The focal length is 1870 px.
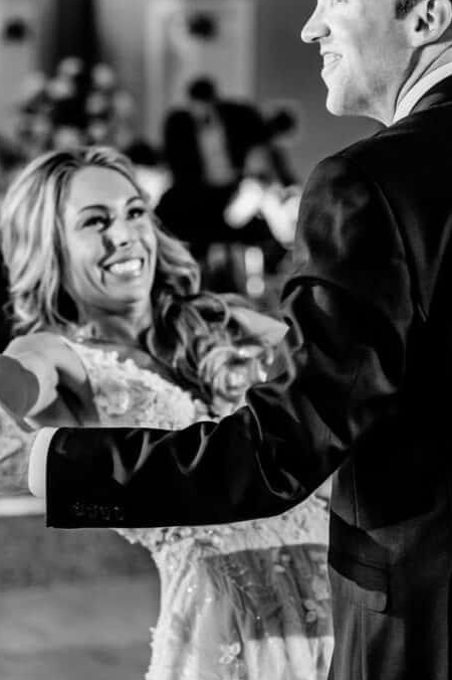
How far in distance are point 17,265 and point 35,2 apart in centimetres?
1149

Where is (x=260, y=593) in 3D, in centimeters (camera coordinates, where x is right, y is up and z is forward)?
(5, -36, 264)

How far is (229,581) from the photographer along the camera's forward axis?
2.64m

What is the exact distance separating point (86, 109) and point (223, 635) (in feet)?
27.2

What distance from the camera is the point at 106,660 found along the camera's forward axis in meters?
5.00

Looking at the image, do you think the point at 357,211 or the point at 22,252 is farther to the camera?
the point at 22,252

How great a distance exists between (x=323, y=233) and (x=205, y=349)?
1.22 metres

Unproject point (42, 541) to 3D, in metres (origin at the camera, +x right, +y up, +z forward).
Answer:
(-0.59, -0.64, 5.99)

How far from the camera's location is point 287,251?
8.31 m

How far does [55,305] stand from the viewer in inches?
110

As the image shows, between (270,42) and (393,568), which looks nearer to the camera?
(393,568)

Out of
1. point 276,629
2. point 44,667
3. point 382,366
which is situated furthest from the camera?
point 44,667

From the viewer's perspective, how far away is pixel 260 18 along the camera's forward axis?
1257 centimetres

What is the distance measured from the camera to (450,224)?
1.63 meters

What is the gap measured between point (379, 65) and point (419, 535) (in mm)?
435

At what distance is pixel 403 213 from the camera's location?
5.27ft

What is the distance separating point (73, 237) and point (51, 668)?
2411 mm

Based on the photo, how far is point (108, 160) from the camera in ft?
9.21

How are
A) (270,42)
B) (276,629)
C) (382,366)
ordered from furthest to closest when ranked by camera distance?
(270,42) > (276,629) > (382,366)

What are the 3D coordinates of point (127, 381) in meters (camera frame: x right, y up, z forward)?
(-0.14, -0.06, 2.70)

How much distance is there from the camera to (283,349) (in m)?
1.60

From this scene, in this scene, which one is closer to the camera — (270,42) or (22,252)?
(22,252)

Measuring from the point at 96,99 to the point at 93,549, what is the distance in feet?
17.2
